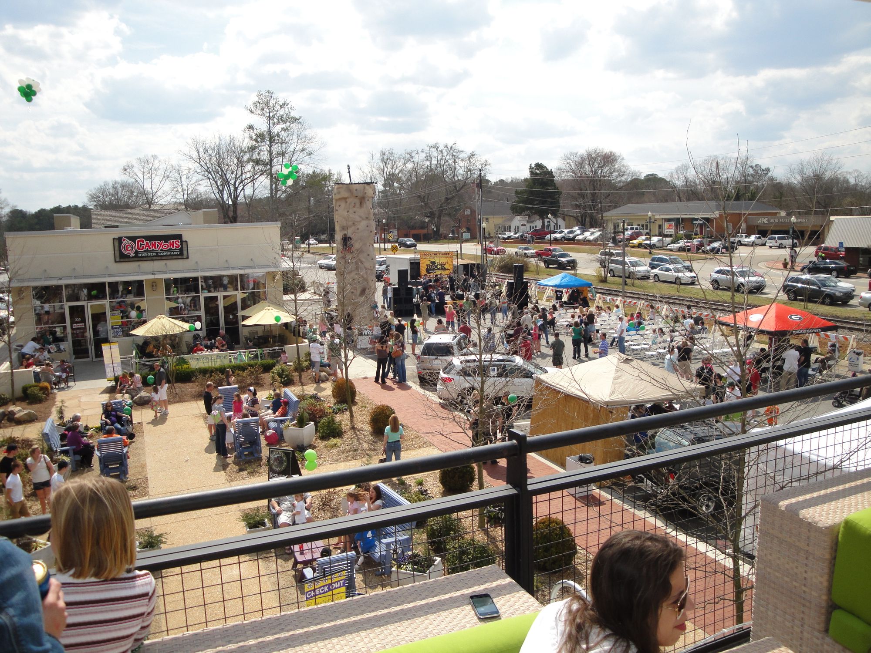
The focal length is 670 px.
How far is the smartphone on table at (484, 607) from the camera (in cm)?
243.4
